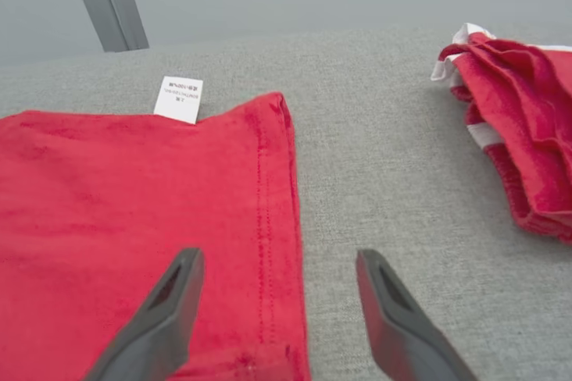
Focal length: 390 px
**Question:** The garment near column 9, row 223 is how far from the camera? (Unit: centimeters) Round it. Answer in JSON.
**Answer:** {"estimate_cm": 20}

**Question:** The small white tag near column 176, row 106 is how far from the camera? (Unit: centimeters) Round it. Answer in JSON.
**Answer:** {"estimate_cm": 24}

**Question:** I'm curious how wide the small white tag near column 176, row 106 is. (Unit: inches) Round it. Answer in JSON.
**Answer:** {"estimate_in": 1}

